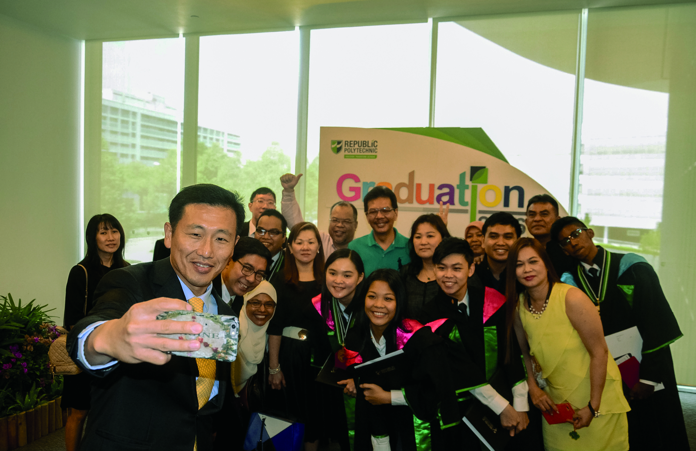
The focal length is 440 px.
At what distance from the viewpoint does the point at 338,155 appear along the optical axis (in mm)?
4875

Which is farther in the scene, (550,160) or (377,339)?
(550,160)

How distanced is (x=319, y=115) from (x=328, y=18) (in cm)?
119

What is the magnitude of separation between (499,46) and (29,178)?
6.33 m

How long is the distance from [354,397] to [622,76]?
15.5 ft

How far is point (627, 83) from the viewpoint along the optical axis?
16.3 ft

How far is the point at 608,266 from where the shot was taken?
3021 millimetres

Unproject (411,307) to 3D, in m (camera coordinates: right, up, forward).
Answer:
(0.40, -0.52, 2.81)

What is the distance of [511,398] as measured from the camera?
246 centimetres

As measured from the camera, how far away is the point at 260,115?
242 inches

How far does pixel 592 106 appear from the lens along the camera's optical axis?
508 centimetres

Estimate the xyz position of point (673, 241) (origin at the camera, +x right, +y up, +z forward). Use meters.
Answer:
(3.58, -0.17, 4.89)

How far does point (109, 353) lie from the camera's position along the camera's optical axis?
0.87 metres

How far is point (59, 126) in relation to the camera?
21.0ft

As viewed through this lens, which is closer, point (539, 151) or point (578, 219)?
point (578, 219)

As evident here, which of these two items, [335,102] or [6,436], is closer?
[6,436]

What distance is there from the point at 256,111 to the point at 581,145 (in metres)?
4.13

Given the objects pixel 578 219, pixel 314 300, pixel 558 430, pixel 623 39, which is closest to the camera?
pixel 558 430

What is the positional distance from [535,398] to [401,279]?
3.12ft

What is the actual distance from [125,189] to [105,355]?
21.1ft

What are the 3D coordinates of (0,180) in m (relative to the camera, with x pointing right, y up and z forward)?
(-4.41, 0.57, 5.64)

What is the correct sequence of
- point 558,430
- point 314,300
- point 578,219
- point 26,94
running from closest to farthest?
point 558,430 < point 314,300 < point 578,219 < point 26,94

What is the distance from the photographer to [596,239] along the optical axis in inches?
203
